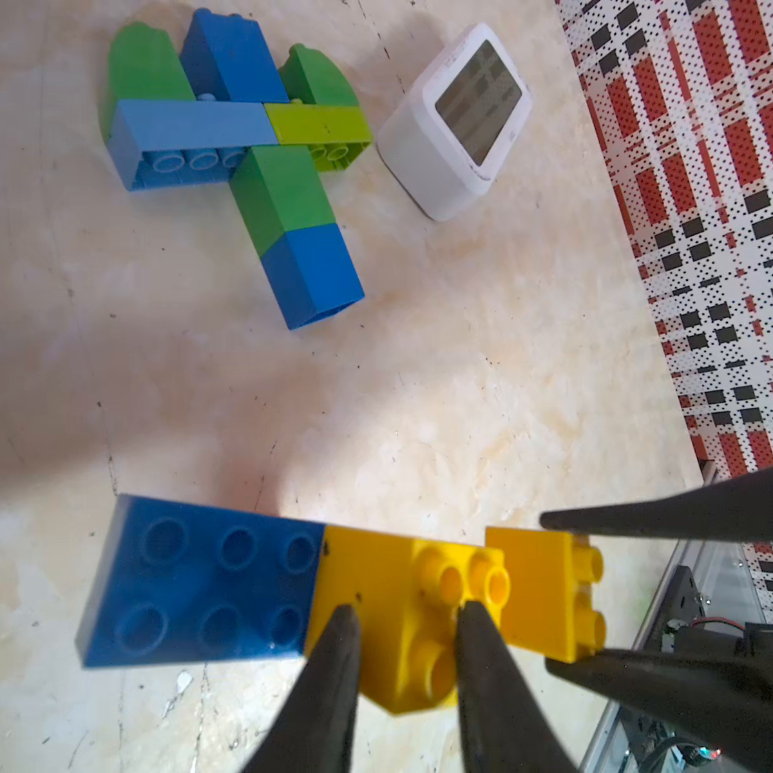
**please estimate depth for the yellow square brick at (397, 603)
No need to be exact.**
Approximately 9 cm.

